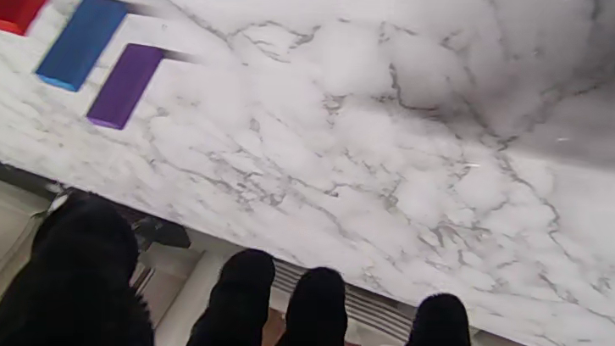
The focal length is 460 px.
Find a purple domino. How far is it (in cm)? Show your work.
Pixel: (138, 64)
Edges: (102, 125), (147, 45)
Span in the image = sqrt((147 - 102)**2 + (125 - 45)**2) = 92 px
Actual span ~ 4.3 cm
Depth = focal length * actual span / span in the image = 460 * 4.3 / 92 = 21.5 cm
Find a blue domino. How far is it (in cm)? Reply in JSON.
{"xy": [100, 14], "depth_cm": 19.5}
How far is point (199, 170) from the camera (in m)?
0.377
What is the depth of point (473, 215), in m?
0.252
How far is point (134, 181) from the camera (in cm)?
51.2
